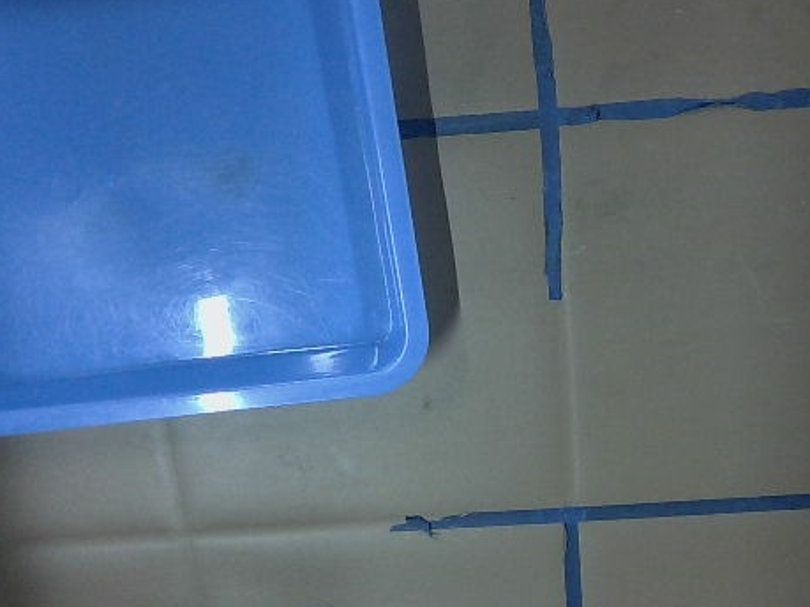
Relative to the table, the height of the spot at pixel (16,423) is 0.026 metres.
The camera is 0.460 metres above the table.
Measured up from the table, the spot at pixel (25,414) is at 0.025 metres.
